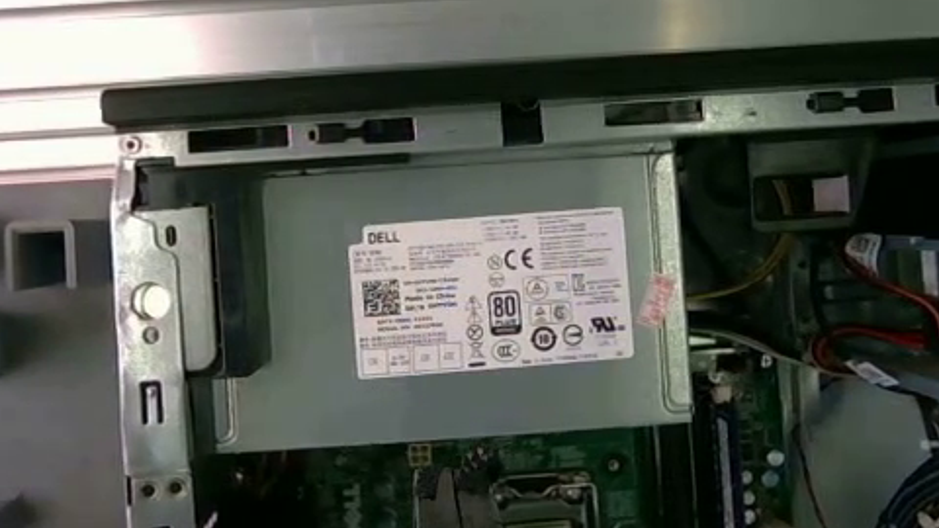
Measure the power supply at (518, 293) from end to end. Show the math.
Physical span ≈ 11.3 cm
Edges: (269, 311), (675, 283)
Span in pixels = sqrt((675 - 269)^2 + (311 - 283)^2) = 407 px
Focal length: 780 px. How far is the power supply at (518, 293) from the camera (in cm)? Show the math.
Depth = focal length * physical span / span in pixels = 780 * 11.3 / 407 = 21.7 cm
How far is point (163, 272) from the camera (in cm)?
20.1
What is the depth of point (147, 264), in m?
0.201
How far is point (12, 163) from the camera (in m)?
0.374
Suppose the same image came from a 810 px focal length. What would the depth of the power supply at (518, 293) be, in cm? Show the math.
Depth = focal length * physical span / span in pixels = 810 * 11.3 / 407 = 22.5 cm
